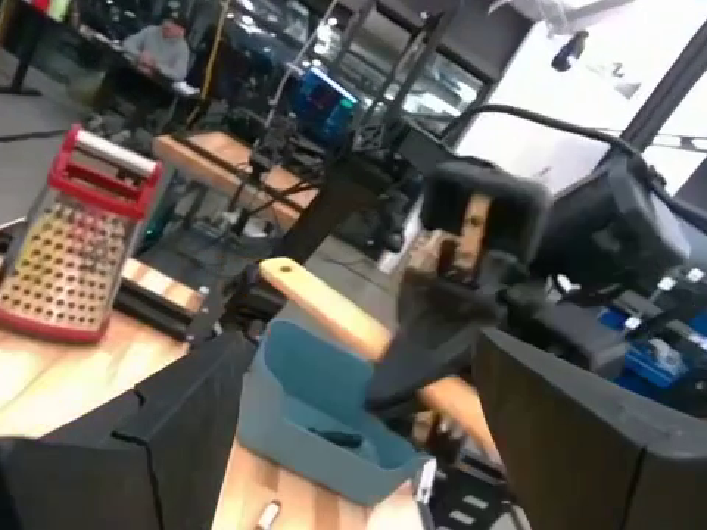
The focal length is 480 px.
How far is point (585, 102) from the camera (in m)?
4.39
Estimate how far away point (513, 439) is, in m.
0.09
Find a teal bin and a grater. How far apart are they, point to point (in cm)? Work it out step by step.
Teal bin: pixel (307, 377), depth ≈ 76.5 cm
Grater: pixel (47, 295), depth ≈ 58.2 cm
Difference across the image ≈ 34.3 cm
Depth difference = 76.5 - 58.2 = 18.3 cm
Distance = √(difference across the image² + depth difference²) = √(34.3² + 18.3²) = 38.9 cm
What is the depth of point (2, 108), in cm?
352.4
